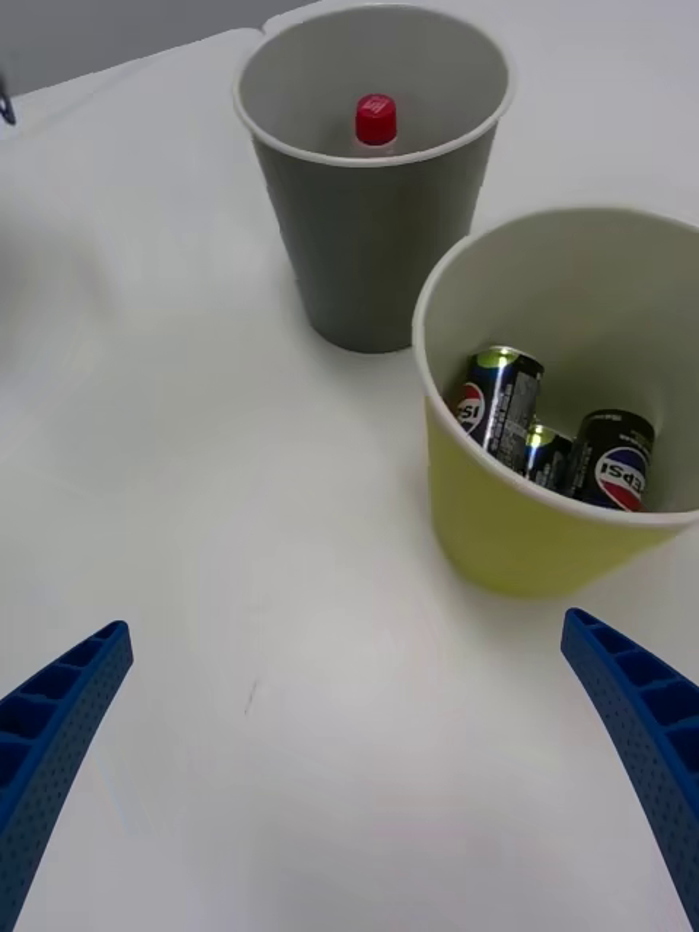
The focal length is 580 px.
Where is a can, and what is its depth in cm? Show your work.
Position in the image: (495, 396)
Edge pixels: (450, 395), (533, 413)
Size in pixels = √((533 - 450)² + (413 - 395)²) = 85 px
Physical size ≈ 5.9 cm
Distance from the camera = focal length · physical size / size in pixels = 580 · 5.9 / 85 = 40.3 cm
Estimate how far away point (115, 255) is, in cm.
65.0
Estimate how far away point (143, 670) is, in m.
0.440
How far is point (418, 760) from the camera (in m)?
0.403
